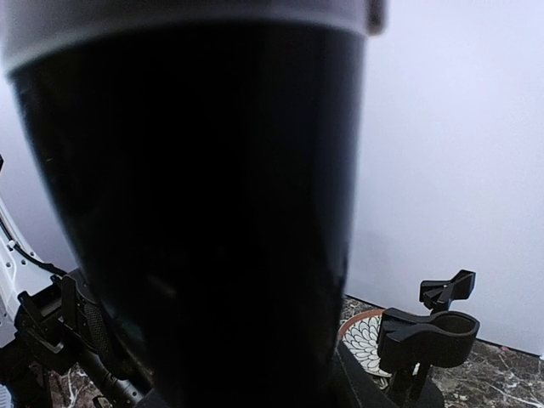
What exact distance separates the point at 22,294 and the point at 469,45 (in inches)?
29.82

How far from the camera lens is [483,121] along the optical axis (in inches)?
16.62

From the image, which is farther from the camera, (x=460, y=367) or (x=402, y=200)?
(x=402, y=200)

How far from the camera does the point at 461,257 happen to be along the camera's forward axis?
1.632 feet

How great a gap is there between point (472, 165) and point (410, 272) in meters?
0.273

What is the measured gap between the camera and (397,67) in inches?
20.97

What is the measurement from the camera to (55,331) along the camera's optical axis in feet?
0.687

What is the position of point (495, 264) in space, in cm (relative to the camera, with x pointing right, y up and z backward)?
(45.4, -11.8, -44.0)

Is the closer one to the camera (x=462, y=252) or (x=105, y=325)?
(x=105, y=325)

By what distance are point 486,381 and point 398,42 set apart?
68.4cm

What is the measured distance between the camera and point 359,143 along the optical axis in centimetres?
64.8

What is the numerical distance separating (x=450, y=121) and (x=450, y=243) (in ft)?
0.809

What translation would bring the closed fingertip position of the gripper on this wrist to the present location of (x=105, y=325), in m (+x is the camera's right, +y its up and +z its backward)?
(-0.118, -0.039, -0.089)

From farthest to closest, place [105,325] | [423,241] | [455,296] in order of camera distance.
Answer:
[423,241], [455,296], [105,325]

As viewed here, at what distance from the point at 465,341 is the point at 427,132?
44.6cm

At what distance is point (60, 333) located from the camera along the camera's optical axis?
21.2 cm

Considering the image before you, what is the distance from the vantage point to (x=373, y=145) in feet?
2.039

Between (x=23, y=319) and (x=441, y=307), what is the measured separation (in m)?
0.443

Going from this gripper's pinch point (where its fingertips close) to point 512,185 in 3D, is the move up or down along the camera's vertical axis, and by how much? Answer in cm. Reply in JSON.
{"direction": "up", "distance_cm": 8.7}

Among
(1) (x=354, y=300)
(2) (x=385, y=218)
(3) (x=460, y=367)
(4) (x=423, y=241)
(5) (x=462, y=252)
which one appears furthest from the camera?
(1) (x=354, y=300)

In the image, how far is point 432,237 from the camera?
0.544 m

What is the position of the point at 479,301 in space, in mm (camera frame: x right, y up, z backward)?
(447, -200, -467)

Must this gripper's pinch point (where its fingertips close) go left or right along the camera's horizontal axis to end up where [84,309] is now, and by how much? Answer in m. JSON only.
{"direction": "left", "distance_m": 0.145}

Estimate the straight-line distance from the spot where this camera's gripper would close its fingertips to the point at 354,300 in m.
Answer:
0.667

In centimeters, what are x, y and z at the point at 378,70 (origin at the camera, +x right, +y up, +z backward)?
(25.5, 29.9, -56.7)

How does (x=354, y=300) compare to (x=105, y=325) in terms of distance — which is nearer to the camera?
(x=105, y=325)

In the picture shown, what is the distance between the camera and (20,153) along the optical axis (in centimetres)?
47.2
